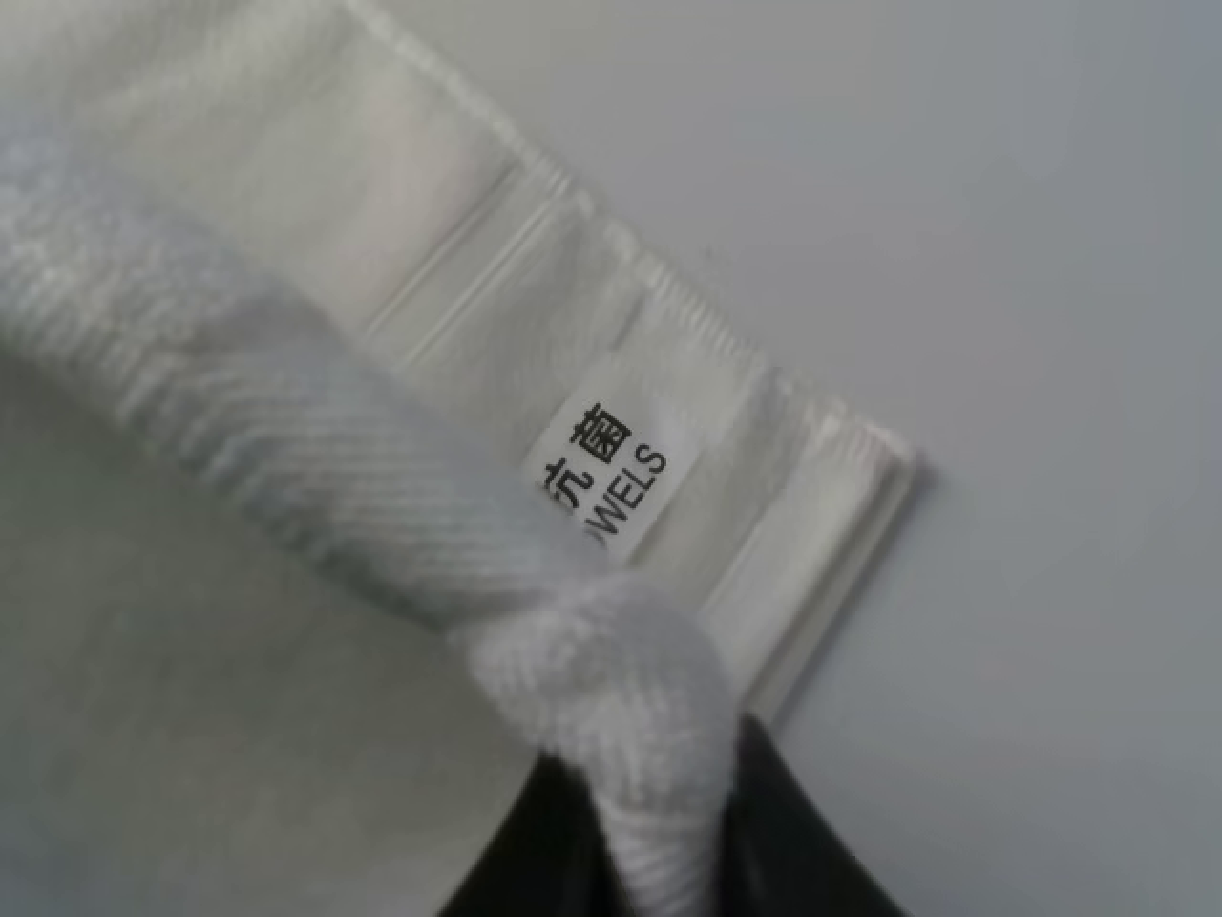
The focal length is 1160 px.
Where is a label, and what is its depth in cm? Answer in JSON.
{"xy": [617, 449], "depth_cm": 24.8}
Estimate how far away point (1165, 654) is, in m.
0.27
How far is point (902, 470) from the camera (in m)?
0.27
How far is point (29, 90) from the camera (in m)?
0.23
